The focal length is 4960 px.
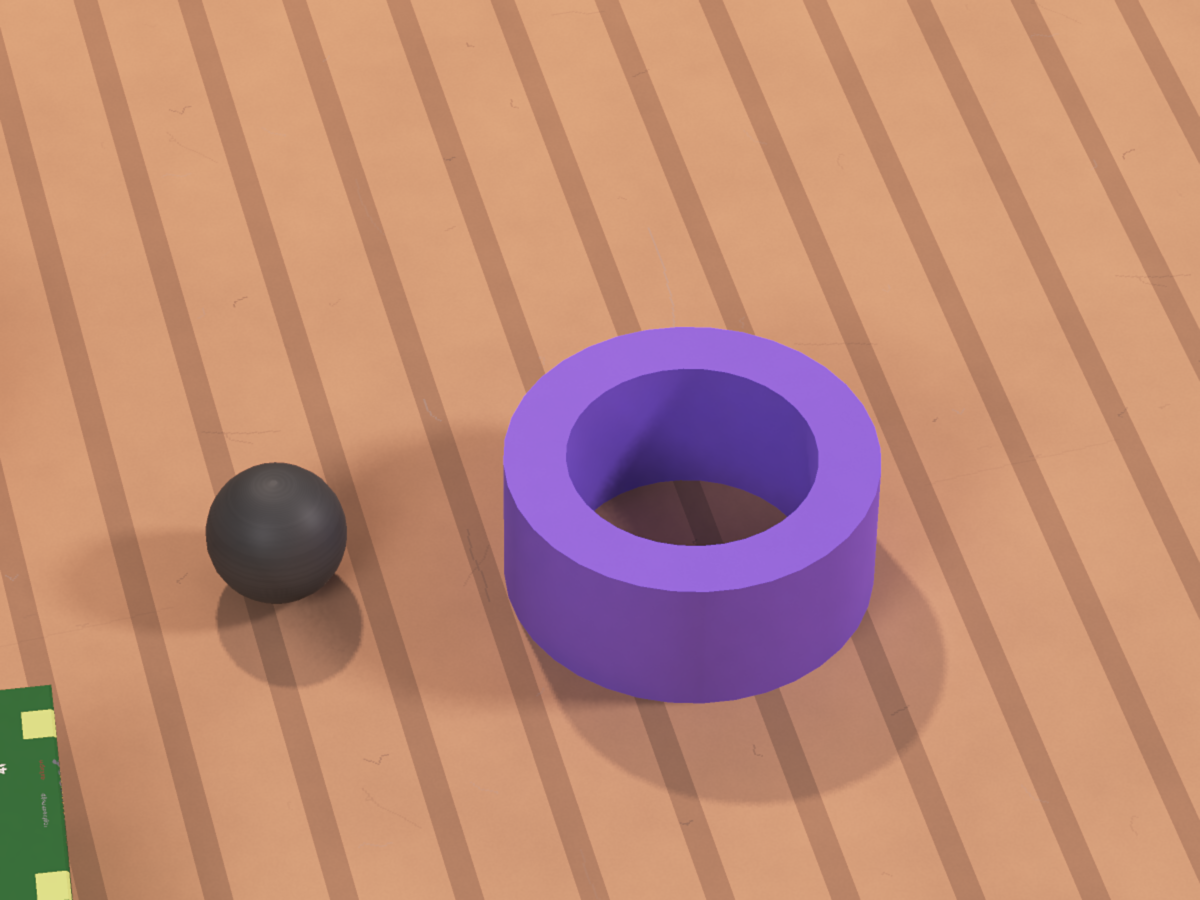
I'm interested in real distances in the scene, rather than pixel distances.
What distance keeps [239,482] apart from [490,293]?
15.2 centimetres

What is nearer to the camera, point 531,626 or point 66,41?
point 531,626

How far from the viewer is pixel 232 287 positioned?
5.284ft

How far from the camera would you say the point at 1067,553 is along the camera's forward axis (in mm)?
1527

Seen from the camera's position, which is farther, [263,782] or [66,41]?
[66,41]

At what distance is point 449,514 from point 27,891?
9.63 inches

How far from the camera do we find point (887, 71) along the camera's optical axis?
1.691 metres

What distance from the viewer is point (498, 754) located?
1466 millimetres

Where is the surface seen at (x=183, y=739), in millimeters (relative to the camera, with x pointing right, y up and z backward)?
(-123, -86, -1469)

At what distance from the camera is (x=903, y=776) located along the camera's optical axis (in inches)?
57.52

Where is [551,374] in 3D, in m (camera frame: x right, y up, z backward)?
(-0.015, 0.023, -1.513)

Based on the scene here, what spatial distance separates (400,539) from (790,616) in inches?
5.33

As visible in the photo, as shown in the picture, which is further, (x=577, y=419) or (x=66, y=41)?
(x=66, y=41)

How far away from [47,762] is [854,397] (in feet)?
0.934

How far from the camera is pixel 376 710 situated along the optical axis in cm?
147.8

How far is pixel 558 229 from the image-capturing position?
1632 millimetres

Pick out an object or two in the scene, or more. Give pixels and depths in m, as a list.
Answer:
- ball [276, 533]: 1.479 m

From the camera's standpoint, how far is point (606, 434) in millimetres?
1521
